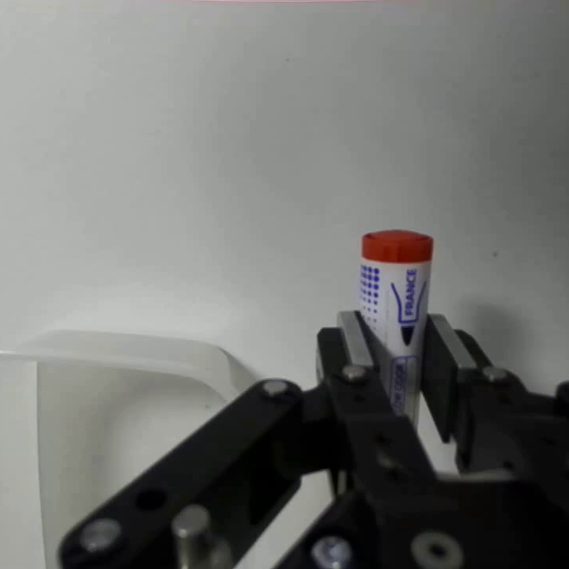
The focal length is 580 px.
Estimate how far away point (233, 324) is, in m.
0.23
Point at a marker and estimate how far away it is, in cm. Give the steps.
Location: (393, 291)
Edges: (366, 322), (423, 327)
Span in pixels = sqrt((423 - 366)^2 + (327 - 322)^2) = 57 px
True span ≈ 1.6 cm
Depth = focal length * true span / span in pixels = 580 * 1.6 / 57 = 16.3 cm
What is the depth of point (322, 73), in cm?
21.0
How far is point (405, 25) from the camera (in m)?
0.21
